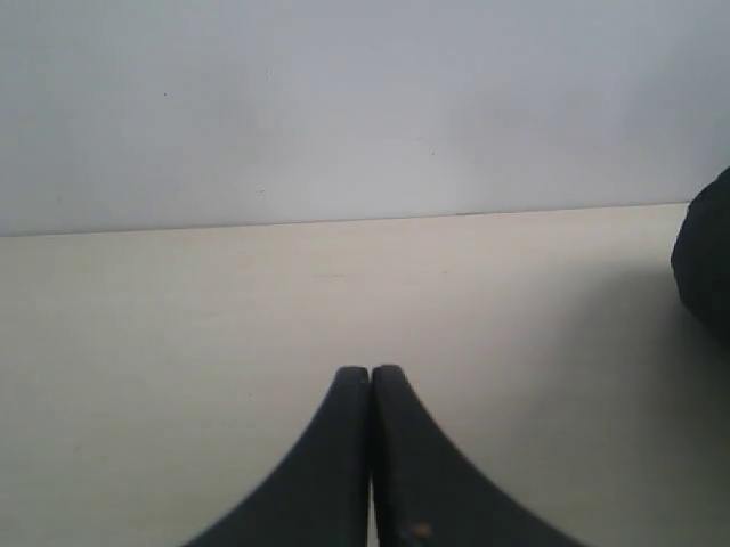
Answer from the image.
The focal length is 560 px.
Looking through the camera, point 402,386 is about 10cm away.
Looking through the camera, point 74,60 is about 61cm away.
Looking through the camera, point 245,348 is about 48cm away.
